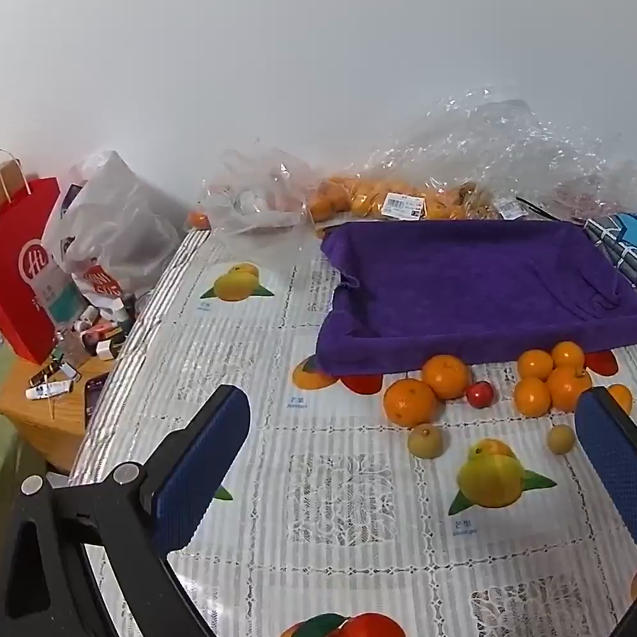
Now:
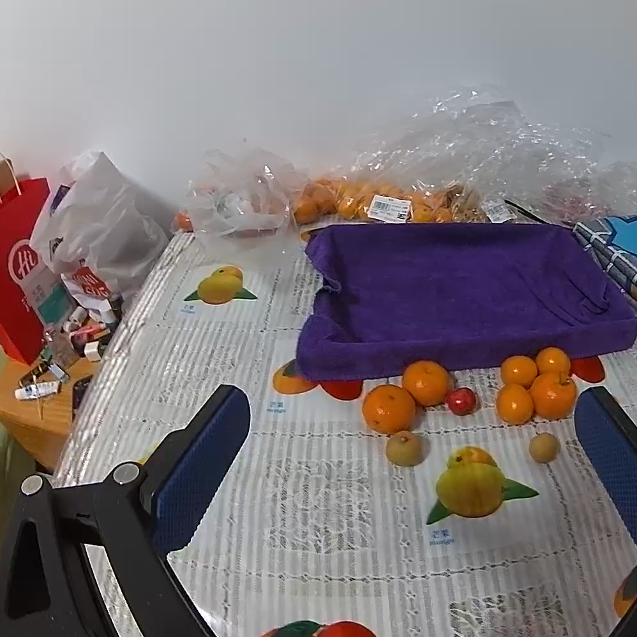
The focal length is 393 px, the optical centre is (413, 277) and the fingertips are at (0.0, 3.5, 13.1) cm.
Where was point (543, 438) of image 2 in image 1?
[560, 430]
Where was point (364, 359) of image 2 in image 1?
[383, 354]
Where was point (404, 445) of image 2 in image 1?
[425, 437]
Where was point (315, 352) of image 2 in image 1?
[335, 348]
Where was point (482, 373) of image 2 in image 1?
[499, 367]
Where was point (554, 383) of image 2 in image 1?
[570, 376]
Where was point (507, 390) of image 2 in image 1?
[524, 384]
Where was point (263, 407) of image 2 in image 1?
[283, 403]
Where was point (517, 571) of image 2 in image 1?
[538, 560]
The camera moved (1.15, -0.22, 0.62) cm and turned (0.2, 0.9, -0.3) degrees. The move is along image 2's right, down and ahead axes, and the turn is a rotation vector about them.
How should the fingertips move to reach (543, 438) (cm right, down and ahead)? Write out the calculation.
Match in image 1: (560, 430)
Lens distortion: too large to triangulate
Depth by eye ≈ 28.3 cm
Right of the camera ≈ 10.3 cm
Down from the camera ≈ 12.9 cm
Offset = (right, down, depth) - fingertips = (10.3, 12.9, 28.3) - (0.0, 3.5, 13.1) = (10.3, 9.4, 15.2) cm
Would closing now pinch that exact spot? no
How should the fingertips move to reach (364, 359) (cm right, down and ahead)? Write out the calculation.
Match in image 1: (383, 354)
Lens distortion: too large to triangulate
Depth by eye ≈ 33.0 cm
Right of the camera ≈ -4.3 cm
Down from the camera ≈ 7.1 cm
Offset = (right, down, depth) - fingertips = (-4.3, 7.1, 33.0) - (0.0, 3.5, 13.1) = (-4.3, 3.6, 19.9) cm
Would closing now pinch that exact spot? no
